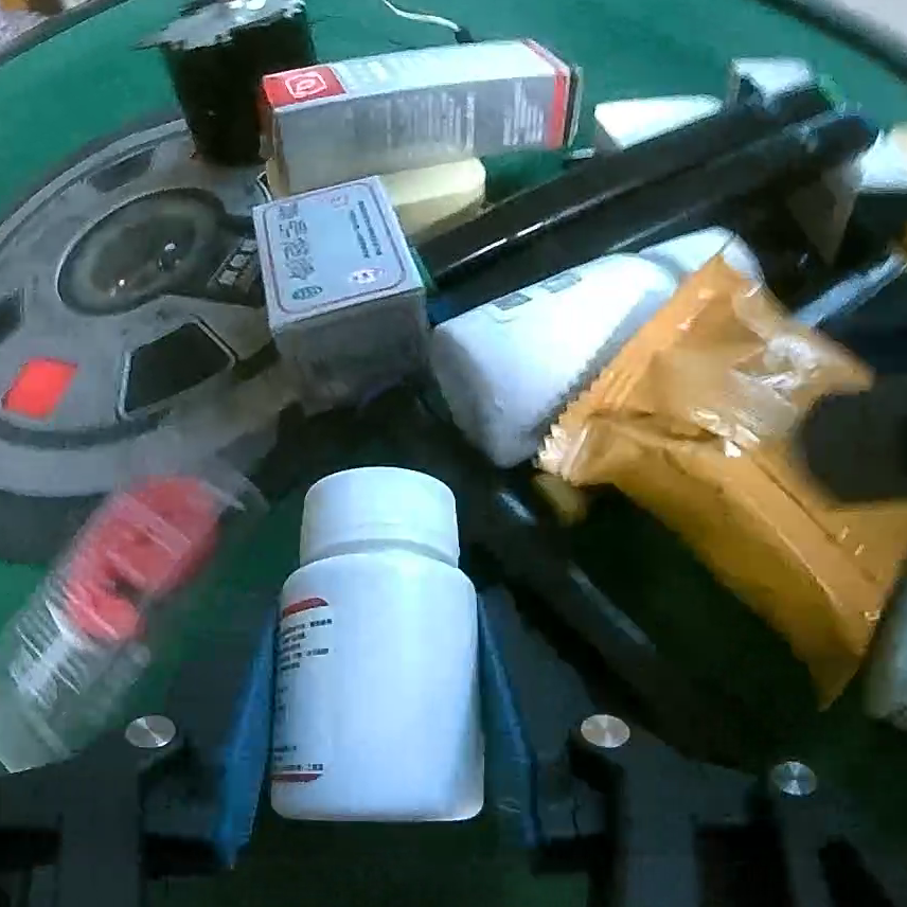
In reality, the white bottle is 1.2 inches wide.
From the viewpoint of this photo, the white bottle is 3.6 inches away.
